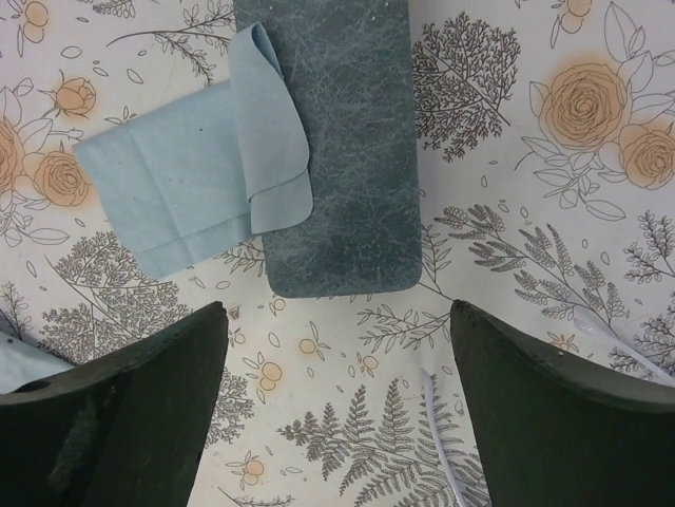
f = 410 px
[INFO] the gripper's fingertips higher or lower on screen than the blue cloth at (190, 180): lower
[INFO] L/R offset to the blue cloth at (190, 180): left 0.07 m
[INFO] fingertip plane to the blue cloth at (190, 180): 0.08 m
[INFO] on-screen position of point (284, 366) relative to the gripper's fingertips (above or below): below
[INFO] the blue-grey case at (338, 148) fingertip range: 0.06 m
